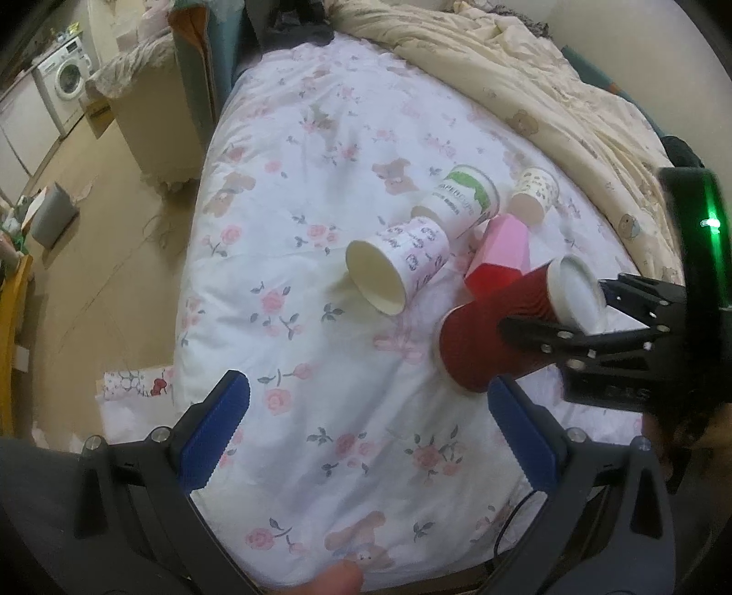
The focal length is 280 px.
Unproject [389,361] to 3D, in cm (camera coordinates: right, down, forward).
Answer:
(1.8, 5.7, 23.2)

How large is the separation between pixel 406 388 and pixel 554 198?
32.9 cm

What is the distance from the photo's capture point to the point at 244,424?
0.565ft

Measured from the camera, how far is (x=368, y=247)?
209mm

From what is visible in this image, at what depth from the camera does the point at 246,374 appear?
0.637 feet

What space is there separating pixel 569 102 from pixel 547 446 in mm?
958

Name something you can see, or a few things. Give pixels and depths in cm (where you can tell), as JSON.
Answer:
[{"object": "floral bedsheet", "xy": [320, 357], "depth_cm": 21.8}, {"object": "red ribbed paper cup", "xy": [494, 330], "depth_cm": 17.7}, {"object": "beige blanket", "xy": [526, 78]}]

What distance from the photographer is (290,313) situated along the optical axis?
233 mm

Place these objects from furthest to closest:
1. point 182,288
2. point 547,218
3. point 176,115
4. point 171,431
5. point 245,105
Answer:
1. point 176,115
2. point 547,218
3. point 245,105
4. point 182,288
5. point 171,431

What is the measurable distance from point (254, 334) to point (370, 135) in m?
0.305

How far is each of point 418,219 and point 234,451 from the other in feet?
0.780

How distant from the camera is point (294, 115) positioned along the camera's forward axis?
340 millimetres

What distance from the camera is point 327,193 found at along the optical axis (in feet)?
0.973

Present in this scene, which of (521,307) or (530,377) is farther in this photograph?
(530,377)

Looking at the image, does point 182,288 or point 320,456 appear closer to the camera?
point 320,456

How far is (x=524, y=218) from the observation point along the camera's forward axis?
332mm

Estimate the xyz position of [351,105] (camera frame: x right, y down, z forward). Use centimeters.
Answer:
(-2.6, -29.7, 37.5)

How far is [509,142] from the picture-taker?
423 millimetres
